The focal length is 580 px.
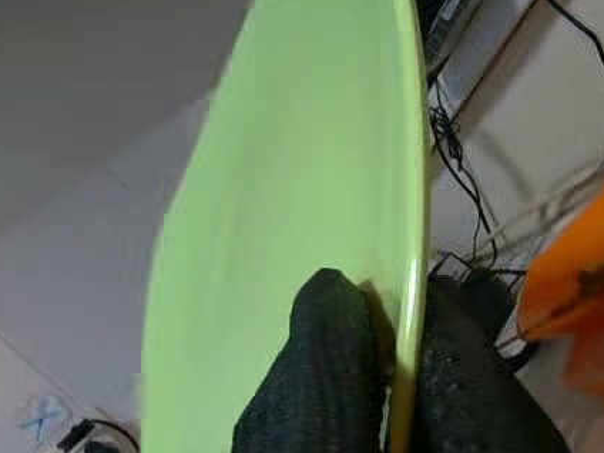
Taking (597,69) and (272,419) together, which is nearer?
(272,419)

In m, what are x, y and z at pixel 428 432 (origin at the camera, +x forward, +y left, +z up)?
(0.061, -0.014, -0.023)

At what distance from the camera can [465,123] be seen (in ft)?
2.041

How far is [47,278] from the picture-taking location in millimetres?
883

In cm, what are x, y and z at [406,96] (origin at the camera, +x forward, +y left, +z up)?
(7.9, -1.5, 1.8)

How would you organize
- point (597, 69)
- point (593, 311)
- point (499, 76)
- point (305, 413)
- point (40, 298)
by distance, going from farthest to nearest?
1. point (40, 298)
2. point (499, 76)
3. point (597, 69)
4. point (593, 311)
5. point (305, 413)

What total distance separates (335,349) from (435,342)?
0.041ft

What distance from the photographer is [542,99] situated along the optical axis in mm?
539

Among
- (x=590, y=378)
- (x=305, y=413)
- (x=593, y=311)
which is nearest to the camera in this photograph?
(x=305, y=413)

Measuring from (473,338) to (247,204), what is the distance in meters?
0.128

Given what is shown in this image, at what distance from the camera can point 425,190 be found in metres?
0.075

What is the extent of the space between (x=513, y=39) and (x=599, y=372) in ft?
1.049

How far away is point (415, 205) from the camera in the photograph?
0.075m

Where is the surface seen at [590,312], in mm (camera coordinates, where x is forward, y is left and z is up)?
(314, -166, -50)

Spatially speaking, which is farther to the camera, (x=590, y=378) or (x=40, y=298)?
(x=40, y=298)

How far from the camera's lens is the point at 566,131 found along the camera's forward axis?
541 millimetres

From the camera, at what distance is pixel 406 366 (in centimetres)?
6.9

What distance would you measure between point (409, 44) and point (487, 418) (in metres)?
0.051

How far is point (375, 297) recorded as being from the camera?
91 mm

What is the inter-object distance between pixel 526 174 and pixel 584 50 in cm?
15.6

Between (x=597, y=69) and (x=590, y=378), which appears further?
(x=597, y=69)

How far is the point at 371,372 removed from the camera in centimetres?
6.7

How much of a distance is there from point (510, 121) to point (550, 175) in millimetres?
71
